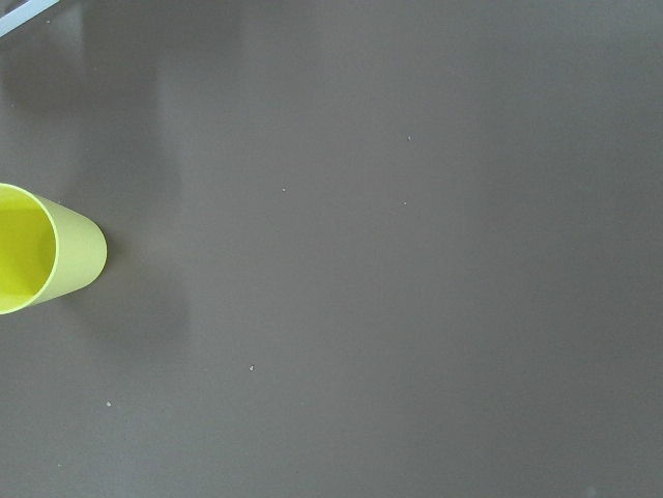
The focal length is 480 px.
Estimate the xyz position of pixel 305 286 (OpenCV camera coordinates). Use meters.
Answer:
(-0.020, 0.026, 0.356)

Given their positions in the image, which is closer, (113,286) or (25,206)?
(25,206)

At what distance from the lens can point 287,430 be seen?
0.354 meters

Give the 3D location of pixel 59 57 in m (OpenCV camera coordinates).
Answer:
(-0.206, -0.147, 0.364)

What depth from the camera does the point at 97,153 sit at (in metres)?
0.361

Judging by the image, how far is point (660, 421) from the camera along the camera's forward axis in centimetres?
35.1

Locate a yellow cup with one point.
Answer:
[42, 250]

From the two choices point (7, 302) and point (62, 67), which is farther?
point (62, 67)

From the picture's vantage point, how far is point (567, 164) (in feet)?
1.170

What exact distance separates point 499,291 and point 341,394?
13.9 cm

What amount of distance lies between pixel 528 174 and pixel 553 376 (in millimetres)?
149

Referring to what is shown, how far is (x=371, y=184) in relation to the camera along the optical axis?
1.175 ft

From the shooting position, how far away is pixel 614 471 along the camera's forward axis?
0.350m

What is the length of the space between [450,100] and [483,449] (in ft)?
0.848

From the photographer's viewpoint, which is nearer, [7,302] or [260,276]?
[7,302]

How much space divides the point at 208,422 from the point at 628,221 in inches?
13.50

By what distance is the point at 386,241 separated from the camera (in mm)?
357

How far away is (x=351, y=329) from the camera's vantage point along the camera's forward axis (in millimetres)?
355
